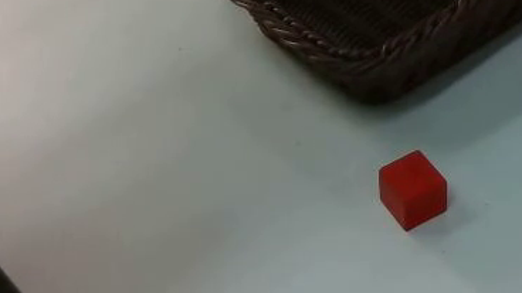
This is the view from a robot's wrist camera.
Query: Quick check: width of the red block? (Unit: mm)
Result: ~38 mm.
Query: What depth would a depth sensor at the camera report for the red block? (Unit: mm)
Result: ~483 mm.
